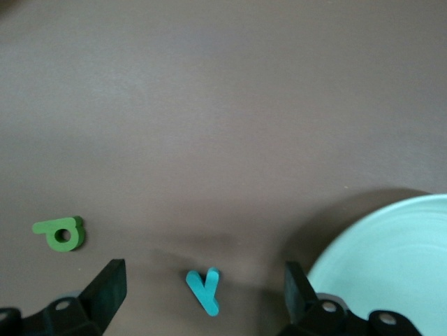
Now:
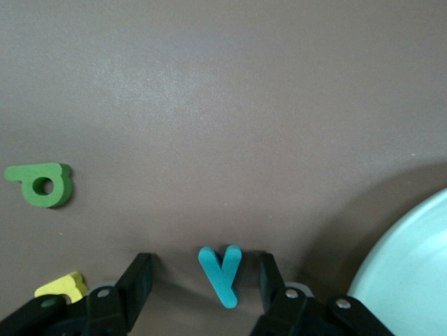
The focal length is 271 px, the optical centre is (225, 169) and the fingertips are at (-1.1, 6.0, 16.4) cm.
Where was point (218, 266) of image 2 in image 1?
[201, 285]
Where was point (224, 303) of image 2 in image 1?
[208, 312]
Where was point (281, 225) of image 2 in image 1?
[247, 251]
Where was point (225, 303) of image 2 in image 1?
[209, 312]
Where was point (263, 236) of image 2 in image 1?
[234, 261]
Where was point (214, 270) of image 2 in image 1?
[199, 288]
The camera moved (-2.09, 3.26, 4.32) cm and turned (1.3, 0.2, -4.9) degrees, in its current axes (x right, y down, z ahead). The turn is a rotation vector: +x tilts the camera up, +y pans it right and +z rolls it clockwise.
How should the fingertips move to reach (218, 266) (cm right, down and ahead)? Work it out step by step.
In image 1: (201, 285)
Lens distortion: small
Without the rotation = (201, 285) rotated by (-1.3, -0.2, 4.9) degrees = (190, 290)
Parallax in x = 190 - 218 = -28 px
Pixels from centre = 190 - 225 = -35 px
Depth = (focal length * move right - pixels from centre * move ahead) / parallax = (271 * (-2.09) - (-35) * 4.32) / (-28) = (-566.39 - (-151.2)) / (-28) = -415.19 / (-28) = 14.8 cm
Right of the camera = (x - centre x) * depth / focal length = (218 - 225) * 14.8 / 271 = -0.4 cm
Down from the camera = (y - centre y) * depth / focal length = (266 - 169) * 14.8 / 271 = 5.3 cm
From the fingertips = (right, down, depth) - fingertips = (-0.4, 5.3, 14.8) - (-1.1, 6.0, 16.4) = (0.7, -0.7, -1.6) cm
Between the fingers? yes
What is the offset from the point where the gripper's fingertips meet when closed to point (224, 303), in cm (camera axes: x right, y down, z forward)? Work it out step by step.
In image 1: (208, 312)
Lens distortion: small
Without the rotation = (208, 312) rotated by (-1.3, -0.2, 4.9) degrees = (194, 318)
Parallax in x = 194 - 224 = -30 px
Pixels from centre = 194 - 225 = -31 px
Depth = (focal length * move right - pixels from centre * move ahead) / parallax = (271 * (-2.09) - (-31) * 4.32) / (-30) = (-566.39 - (-133.92)) / (-30) = -432.47 / (-30) = 14.4 cm
Right of the camera = (x - centre x) * depth / focal length = (224 - 225) * 14.4 / 271 = -0.1 cm
Down from the camera = (y - centre y) * depth / focal length = (303 - 169) * 14.4 / 271 = 7.1 cm
From the fingertips = (right, down, depth) - fingertips = (-0.1, 7.1, 14.4) - (-1.1, 6.0, 16.4) = (1.0, 1.1, -2.0) cm
Between the fingers? yes
